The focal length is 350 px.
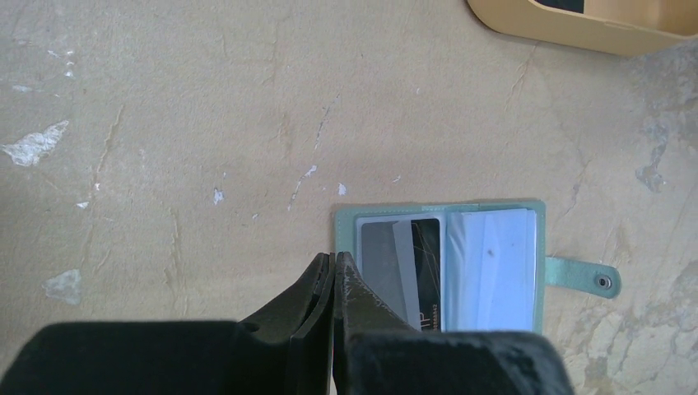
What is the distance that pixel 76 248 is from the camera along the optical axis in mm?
175

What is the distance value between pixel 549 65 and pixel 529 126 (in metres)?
0.049

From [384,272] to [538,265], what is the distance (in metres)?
0.124

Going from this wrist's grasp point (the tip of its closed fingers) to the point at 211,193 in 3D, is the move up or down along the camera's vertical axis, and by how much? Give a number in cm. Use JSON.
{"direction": "up", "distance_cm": 2.9}

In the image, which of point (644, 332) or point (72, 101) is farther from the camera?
point (644, 332)

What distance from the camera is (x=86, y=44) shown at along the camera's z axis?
0.569 feet

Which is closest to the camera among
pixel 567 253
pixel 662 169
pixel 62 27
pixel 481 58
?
pixel 62 27

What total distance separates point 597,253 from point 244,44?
30.0 cm

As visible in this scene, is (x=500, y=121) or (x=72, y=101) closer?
(x=72, y=101)

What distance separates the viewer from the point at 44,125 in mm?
170

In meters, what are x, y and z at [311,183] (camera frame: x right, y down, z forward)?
(-0.025, -0.011, 0.210)

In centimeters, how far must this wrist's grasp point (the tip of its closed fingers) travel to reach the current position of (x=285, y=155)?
8.2

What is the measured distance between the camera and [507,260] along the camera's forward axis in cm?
24.2

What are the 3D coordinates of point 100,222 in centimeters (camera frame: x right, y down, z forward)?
(-12.9, 1.1, 17.8)

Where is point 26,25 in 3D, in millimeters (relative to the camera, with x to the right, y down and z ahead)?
(-155, -83, 166)

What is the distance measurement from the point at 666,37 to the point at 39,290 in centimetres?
40.2

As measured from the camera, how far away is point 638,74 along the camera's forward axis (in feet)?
0.941

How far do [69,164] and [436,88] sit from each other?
21.1 cm

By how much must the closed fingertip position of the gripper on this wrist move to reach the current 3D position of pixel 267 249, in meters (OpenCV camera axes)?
(-0.042, 0.003, 0.056)

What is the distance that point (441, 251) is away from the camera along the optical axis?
229mm

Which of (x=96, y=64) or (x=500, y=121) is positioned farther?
(x=500, y=121)

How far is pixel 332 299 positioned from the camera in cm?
9.4

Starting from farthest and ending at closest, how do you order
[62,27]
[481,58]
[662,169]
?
1. [662,169]
2. [481,58]
3. [62,27]

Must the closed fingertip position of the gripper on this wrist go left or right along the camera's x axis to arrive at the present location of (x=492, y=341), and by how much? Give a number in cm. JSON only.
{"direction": "right", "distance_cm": 2.0}

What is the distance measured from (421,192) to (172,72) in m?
0.161

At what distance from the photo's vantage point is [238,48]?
19.5 centimetres

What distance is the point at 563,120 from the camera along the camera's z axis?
0.870 ft
